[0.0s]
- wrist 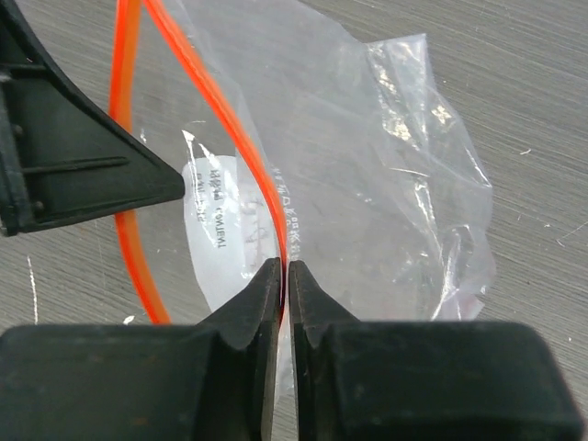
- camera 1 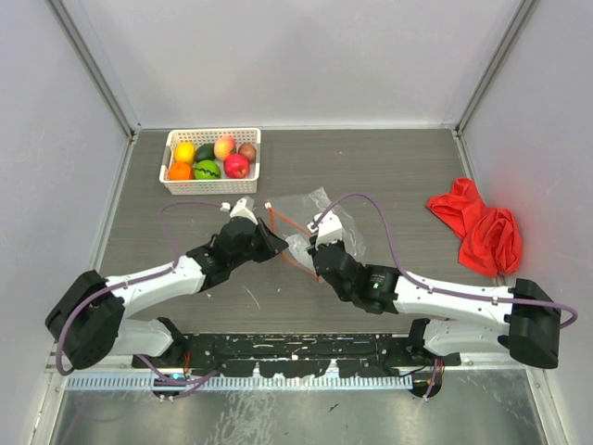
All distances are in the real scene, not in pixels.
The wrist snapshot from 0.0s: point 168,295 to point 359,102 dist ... 9.5 inches.
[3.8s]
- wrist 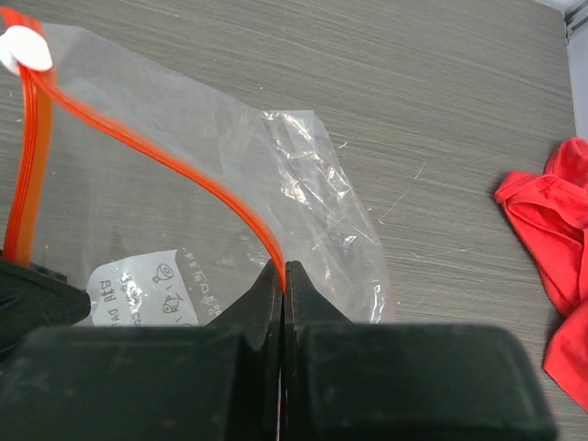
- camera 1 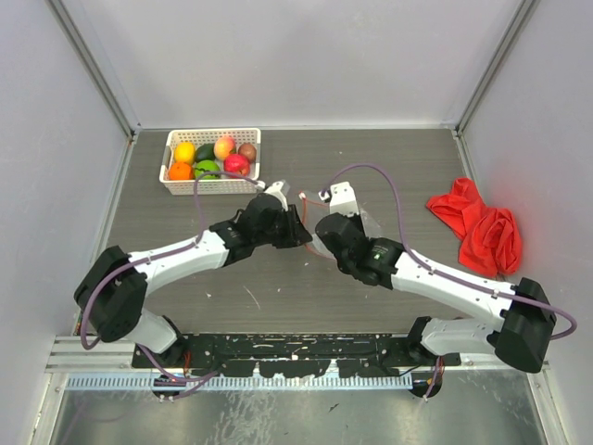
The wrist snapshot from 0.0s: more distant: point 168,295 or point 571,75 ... Point 571,75.
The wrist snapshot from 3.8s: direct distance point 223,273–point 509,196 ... 12.7 inches.
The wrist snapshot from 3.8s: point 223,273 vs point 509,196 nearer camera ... Point 223,273.
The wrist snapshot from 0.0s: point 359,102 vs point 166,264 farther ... Point 359,102.
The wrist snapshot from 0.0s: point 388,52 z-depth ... 14.1 inches.
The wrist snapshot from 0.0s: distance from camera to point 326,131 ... 13.0 inches.
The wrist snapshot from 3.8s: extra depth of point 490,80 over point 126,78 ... 5.4 inches.
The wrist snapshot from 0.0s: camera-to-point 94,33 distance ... 13.7 inches.
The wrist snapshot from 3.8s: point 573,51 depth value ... 20.9 inches.
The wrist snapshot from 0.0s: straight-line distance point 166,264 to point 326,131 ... 7.2 inches.
